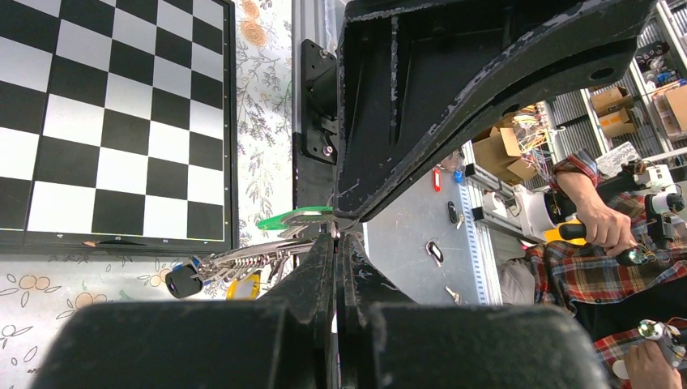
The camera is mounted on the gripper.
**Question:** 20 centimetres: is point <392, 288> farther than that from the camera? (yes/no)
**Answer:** no

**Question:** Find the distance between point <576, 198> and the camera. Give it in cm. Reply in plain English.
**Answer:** Along the camera's viewing axis, point <576, 198> is 89.7 centimetres out.

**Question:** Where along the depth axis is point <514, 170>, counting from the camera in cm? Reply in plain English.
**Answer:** The distance from the camera to point <514, 170> comes out to 301.2 centimetres.

